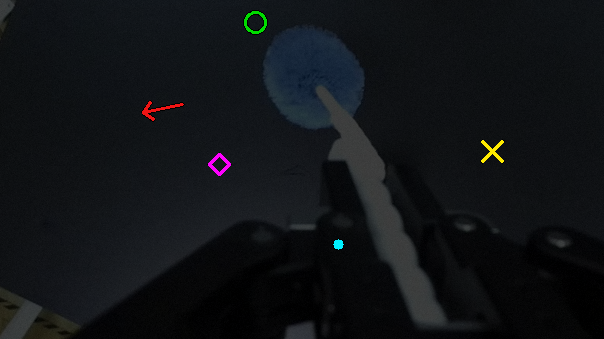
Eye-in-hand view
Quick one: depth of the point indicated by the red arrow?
0.582m
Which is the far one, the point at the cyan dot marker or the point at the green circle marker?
the point at the green circle marker
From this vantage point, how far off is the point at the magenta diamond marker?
0.607m
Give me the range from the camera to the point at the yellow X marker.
0.604m
